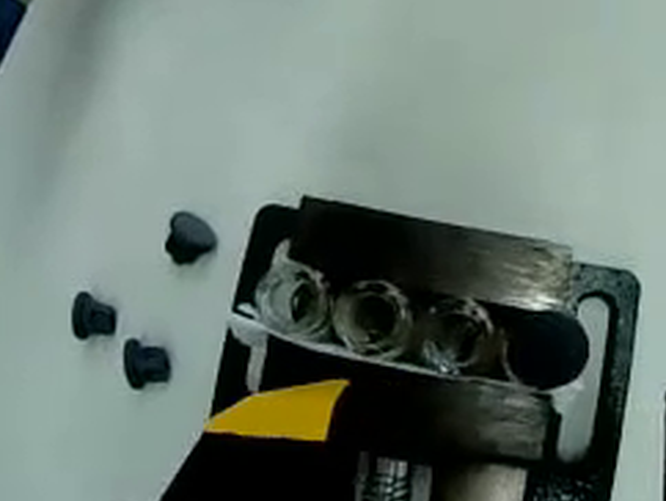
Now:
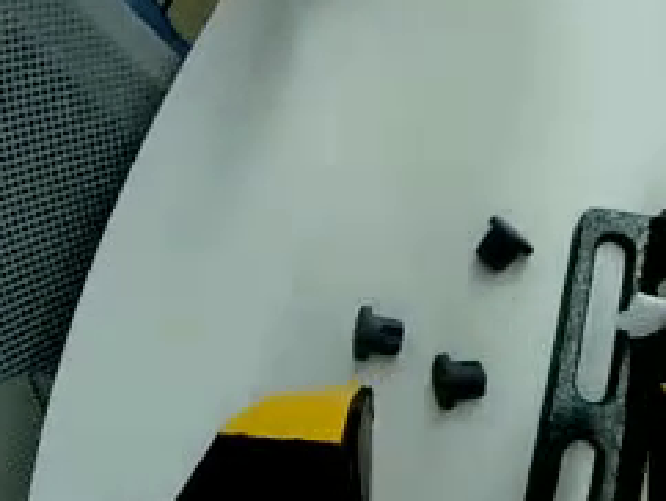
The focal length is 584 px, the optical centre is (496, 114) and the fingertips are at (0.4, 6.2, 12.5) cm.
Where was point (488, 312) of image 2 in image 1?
[176, 303]
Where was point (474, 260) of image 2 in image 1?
[169, 255]
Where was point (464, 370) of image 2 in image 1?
[144, 356]
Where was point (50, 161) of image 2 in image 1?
out of view
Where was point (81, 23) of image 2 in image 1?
out of view
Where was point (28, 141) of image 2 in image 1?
out of view
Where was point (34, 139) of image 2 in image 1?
out of view
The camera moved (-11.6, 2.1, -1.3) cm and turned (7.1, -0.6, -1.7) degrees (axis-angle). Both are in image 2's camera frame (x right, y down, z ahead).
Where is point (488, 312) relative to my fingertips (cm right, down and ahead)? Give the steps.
Match in image 1: (176, 303)
Lens distortion: too large to triangulate
Depth by eye ~ 19.2 cm
Right of the camera ~ -0.3 cm
Down from the camera ~ 6.8 cm
Offset = (right, down, depth) - fingertips = (-0.3, 6.8, 19.2) - (0.4, 6.2, 12.5) = (-0.7, 0.6, 6.7) cm
Between the fingers? no
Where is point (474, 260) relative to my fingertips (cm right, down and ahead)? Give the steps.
Match in image 1: (169, 255)
Lens distortion: too large to triangulate
Depth by eye ~ 20.2 cm
Right of the camera = (x - centre x) * depth / focal length = (474 - 496) * 20.2 / 584 = -0.8 cm
Down from the camera = (y - centre y) * depth / focal length = (260 - 114) * 20.2 / 584 = 5.0 cm
Offset = (right, down, depth) - fingertips = (-0.8, 5.0, 20.2) - (0.4, 6.2, 12.5) = (-1.2, -1.2, 7.7) cm
Between the fingers? no
